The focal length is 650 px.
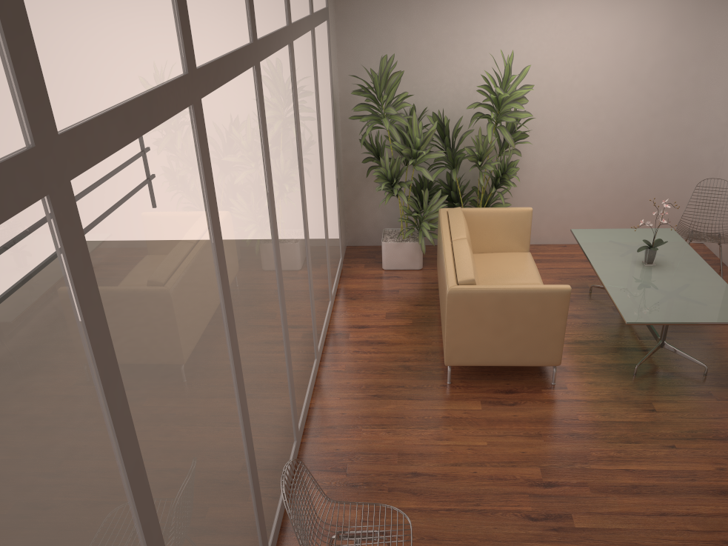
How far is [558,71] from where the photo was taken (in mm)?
6691

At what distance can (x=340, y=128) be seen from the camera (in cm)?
703

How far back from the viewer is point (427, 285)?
6.53 meters

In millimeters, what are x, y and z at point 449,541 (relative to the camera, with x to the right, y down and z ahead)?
(470, 1481, 3485)

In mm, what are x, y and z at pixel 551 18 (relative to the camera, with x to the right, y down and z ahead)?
(1792, -2411, 6508)

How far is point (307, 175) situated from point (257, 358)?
1.97m

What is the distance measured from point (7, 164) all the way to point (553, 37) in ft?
20.5

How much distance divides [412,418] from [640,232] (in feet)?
10.0

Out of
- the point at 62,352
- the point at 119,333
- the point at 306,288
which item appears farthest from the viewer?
the point at 306,288

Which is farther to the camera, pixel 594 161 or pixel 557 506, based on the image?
pixel 594 161

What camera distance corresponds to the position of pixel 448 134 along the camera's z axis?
6521mm

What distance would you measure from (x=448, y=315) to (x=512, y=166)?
237 cm

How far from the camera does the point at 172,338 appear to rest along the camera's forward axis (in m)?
2.06

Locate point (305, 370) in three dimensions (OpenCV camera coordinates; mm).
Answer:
(-414, 690, 4575)

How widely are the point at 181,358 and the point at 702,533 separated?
9.95 feet

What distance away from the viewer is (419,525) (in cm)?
360

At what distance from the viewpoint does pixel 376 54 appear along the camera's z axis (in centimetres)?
674

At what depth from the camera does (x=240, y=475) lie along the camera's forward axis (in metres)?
2.81

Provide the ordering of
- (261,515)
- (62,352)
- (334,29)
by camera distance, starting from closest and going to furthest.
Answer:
(62,352) < (261,515) < (334,29)

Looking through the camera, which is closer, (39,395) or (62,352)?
(39,395)

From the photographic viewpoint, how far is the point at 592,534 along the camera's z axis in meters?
3.50

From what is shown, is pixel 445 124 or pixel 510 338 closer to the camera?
pixel 510 338

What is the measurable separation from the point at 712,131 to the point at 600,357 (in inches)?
123
